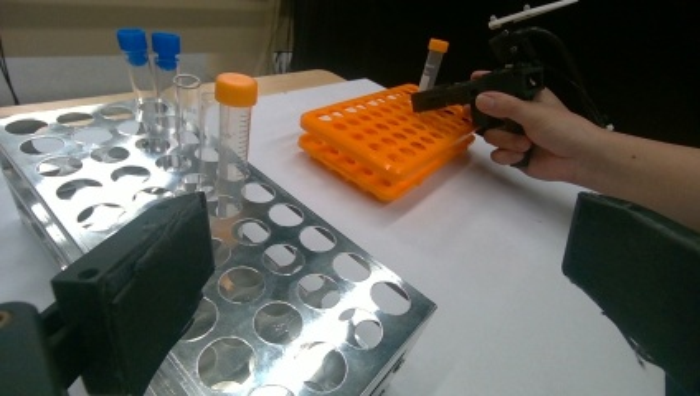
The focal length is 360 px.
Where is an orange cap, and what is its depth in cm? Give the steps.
Location: (236, 86)
Edge pixels: (215, 89), (256, 89)
Apparent size = 256 - 215 = 41 px
Real size ≈ 2.0 cm
Distance from the camera = focal length * real size / apparent size = 360 * 2.0 / 41 = 17.6 cm
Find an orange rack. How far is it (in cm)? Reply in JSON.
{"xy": [380, 144], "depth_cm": 34.5}
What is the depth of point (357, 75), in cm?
146.4
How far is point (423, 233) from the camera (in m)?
0.329
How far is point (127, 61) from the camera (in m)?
0.225
